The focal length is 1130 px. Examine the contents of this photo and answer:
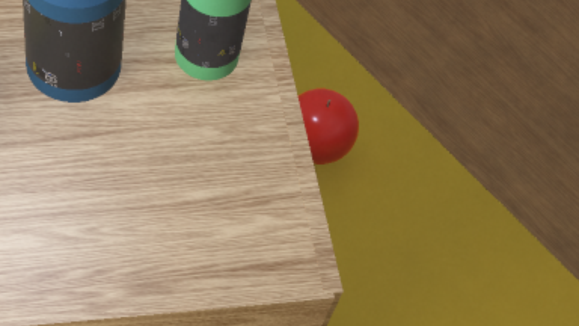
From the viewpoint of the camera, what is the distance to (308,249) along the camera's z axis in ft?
2.432

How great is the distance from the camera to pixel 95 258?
711mm

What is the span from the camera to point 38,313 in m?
0.686

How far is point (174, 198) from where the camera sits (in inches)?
29.30

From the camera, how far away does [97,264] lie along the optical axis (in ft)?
2.327

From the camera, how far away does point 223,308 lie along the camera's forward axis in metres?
0.710
